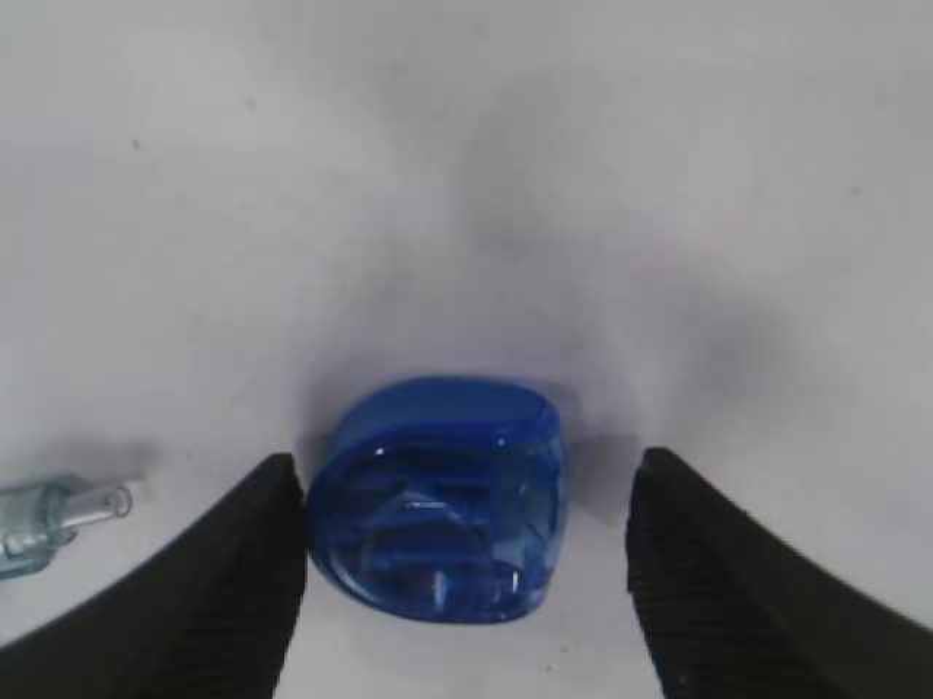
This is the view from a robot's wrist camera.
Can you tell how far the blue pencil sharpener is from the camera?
10.8 cm

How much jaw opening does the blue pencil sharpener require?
4.0 cm

